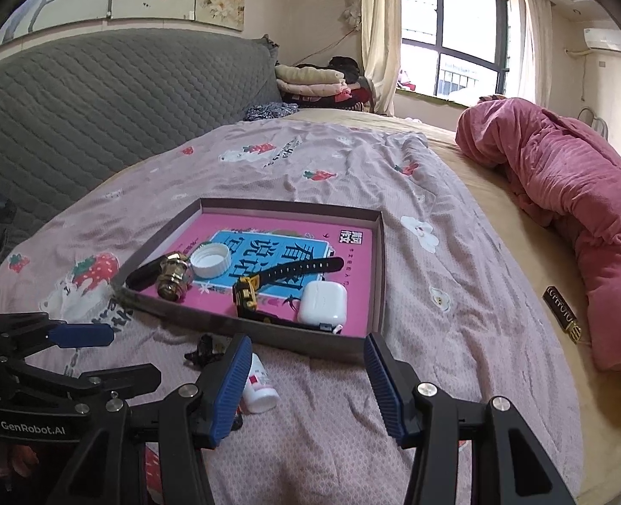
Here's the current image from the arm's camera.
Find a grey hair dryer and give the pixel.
I don't see the grey hair dryer anywhere in the frame.

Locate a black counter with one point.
The camera can't see the black counter from here.

Locate a pill bottle with one point.
(259,385)

